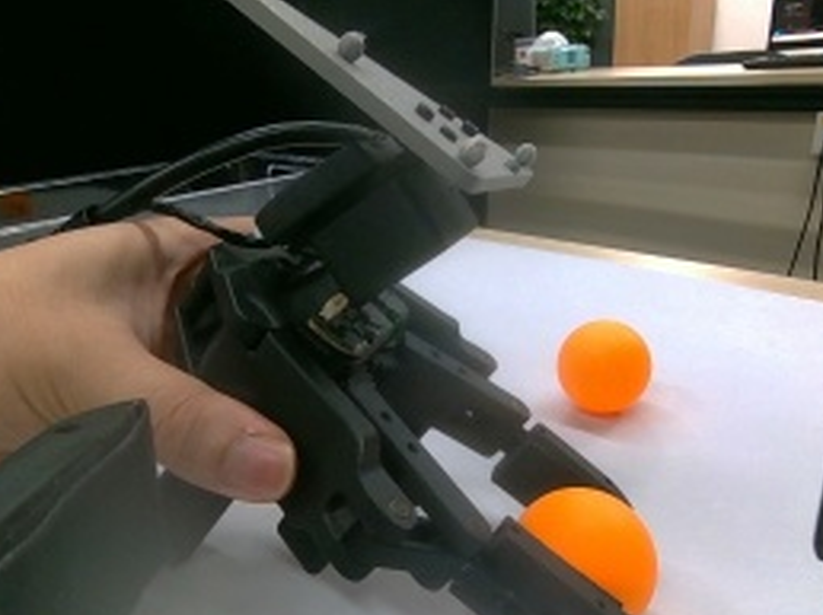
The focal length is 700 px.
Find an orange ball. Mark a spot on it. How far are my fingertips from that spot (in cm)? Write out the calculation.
Where the fingertips would meet: at (478, 419), depth ≈ 11.2 cm
Orange ball: at (582, 520), depth ≈ 17.6 cm
Forward = object depth - fingertip depth = 17.6 - 11.2 = 6.4 cm
Right of the fingertips ≈ 3.2 cm
Down from the fingertips ≈ 3.0 cm
Total distance = √(forward² + right² + down²) = √(6.4² + 3.2² + 3.0²) = 7.8 cm
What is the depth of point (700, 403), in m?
0.307
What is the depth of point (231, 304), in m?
0.159
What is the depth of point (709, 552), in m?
0.219
